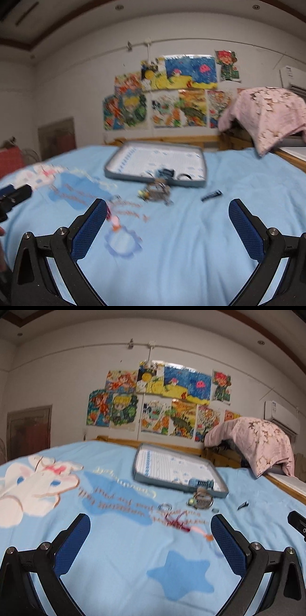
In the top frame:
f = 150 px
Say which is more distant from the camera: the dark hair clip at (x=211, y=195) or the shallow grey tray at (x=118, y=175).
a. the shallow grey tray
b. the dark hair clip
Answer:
a
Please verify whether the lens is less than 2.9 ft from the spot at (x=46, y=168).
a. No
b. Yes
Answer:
b
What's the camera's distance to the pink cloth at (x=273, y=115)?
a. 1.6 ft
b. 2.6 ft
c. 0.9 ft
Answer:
a
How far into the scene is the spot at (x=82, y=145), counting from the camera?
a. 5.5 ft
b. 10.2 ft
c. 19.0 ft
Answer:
a
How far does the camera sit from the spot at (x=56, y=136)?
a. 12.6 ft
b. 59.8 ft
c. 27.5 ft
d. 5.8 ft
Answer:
d
